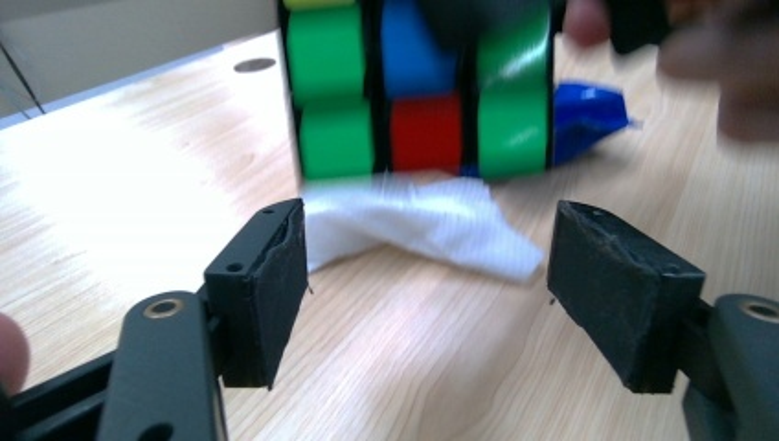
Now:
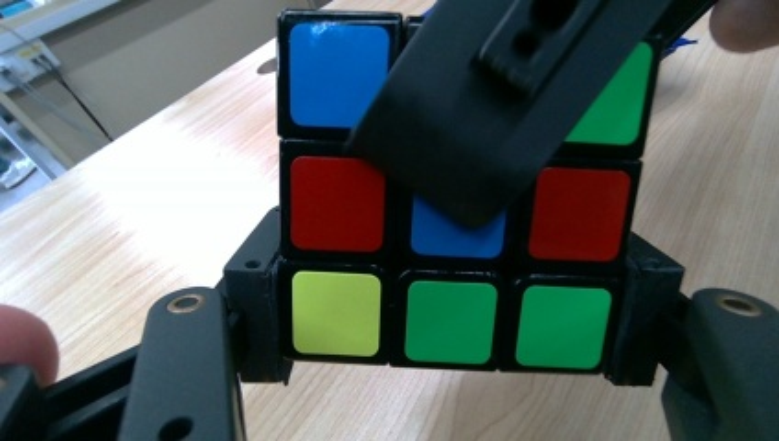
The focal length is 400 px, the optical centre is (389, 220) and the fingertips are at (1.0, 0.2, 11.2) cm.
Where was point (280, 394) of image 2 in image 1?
[243, 394]
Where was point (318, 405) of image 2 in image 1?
[284, 407]
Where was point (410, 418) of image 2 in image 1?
[377, 425]
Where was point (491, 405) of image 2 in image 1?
[454, 418]
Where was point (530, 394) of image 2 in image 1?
[488, 411]
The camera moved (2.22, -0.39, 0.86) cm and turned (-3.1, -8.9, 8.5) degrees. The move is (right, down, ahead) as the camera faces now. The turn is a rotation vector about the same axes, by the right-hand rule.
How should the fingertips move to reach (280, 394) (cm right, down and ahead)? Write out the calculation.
Match in image 1: (243, 394)
Lens distortion: small
With the camera's turn undone = (243, 394) rotated by (3.1, 8.9, -8.5) degrees = (336, 377)
Parallax in x = 336 - 280 = 56 px
Pixels from centre = 336 - 389 = -53 px
Depth = (focal length * move right - pixels from centre * move ahead) / parallax = (400 * 2.22 - (-53) * 0.86) / 56 = (888 - (-45.58)) / 56 = 933.58 / 56 = 16.7 cm
Right of the camera = (x - centre x) * depth / focal length = (280 - 389) * 16.7 / 400 = -4.6 cm
Down from the camera = (y - centre y) * depth / focal length = (394 - 220) * 16.7 / 400 = 7.3 cm
Offset = (right, down, depth) - fingertips = (-4.6, 7.3, 16.7) - (1.0, 0.2, 11.2) = (-5.6, 7.1, 5.5) cm
Between the fingers? no
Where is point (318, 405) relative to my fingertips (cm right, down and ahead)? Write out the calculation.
Match in image 1: (284, 407)
Lens distortion: small
With the camera's turn undone = (284, 407) rotated by (3.1, 8.9, -8.5) degrees = (375, 386)
Parallax in x = 375 - 318 = 57 px
Pixels from centre = 375 - 389 = -14 px
Depth = (focal length * move right - pixels from centre * move ahead) / parallax = (400 * 2.22 - (-14) * 0.86) / 57 = (888 - (-12.04)) / 57 = 900.04 / 57 = 15.8 cm
Right of the camera = (x - centre x) * depth / focal length = (318 - 389) * 15.8 / 400 = -2.8 cm
Down from the camera = (y - centre y) * depth / focal length = (405 - 220) * 15.8 / 400 = 7.3 cm
Offset = (right, down, depth) - fingertips = (-2.8, 7.3, 15.8) - (1.0, 0.2, 11.2) = (-3.8, 7.1, 4.6) cm
Between the fingers? no
